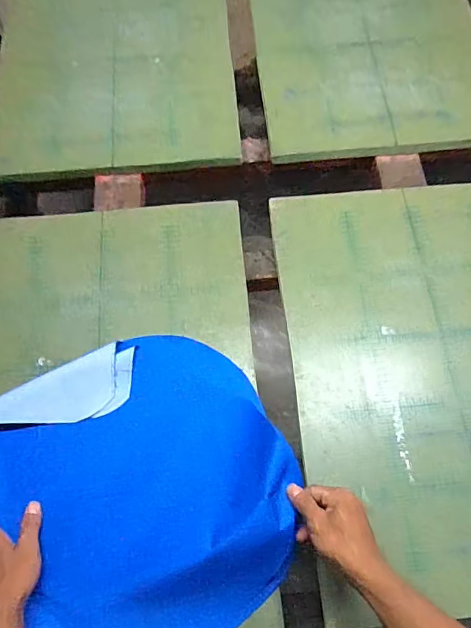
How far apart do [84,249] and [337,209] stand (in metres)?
0.406

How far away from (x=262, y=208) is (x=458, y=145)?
36.0 centimetres

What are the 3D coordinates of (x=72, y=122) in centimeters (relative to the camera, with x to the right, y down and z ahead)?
(-28.2, -32.3, 89.6)

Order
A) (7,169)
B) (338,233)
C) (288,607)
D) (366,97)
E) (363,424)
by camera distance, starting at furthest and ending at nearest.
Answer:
(366,97), (7,169), (338,233), (363,424), (288,607)

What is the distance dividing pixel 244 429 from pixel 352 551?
0.725ft

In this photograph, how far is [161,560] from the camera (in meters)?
0.535

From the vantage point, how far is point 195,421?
61.7cm

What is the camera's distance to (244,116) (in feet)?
3.163

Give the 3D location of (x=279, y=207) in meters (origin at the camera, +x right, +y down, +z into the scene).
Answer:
(0.073, -0.163, 0.772)

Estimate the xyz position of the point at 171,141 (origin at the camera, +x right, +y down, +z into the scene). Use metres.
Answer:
(-0.109, -0.293, 0.887)

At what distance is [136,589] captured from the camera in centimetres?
51.4

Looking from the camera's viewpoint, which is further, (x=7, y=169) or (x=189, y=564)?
(x=7, y=169)

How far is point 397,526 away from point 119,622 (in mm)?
357

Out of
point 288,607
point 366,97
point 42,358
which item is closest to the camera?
point 288,607

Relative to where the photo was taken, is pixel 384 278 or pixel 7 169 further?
pixel 7 169

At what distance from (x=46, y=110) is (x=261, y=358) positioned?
2.502 feet

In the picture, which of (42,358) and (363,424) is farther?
(42,358)

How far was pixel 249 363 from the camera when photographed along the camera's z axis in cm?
65.3

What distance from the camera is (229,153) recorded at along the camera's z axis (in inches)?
34.40

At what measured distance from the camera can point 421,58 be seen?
934mm

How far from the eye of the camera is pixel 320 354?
65.4cm

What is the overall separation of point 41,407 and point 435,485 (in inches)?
20.95

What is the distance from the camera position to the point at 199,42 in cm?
101.2
